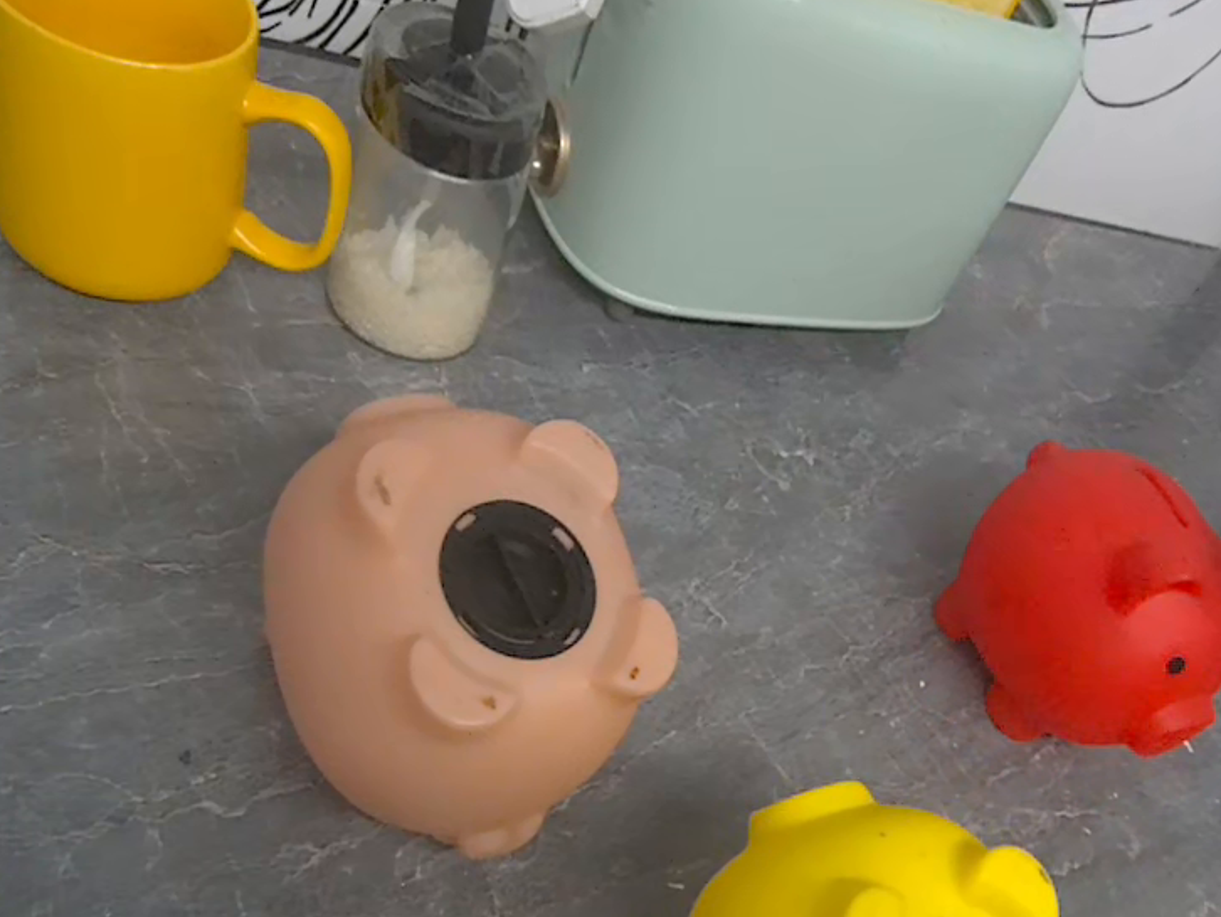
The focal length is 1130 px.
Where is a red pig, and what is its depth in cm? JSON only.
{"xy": [1102, 588], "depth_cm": 43.2}
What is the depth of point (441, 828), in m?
0.316
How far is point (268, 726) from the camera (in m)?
0.349
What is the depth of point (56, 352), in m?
0.394
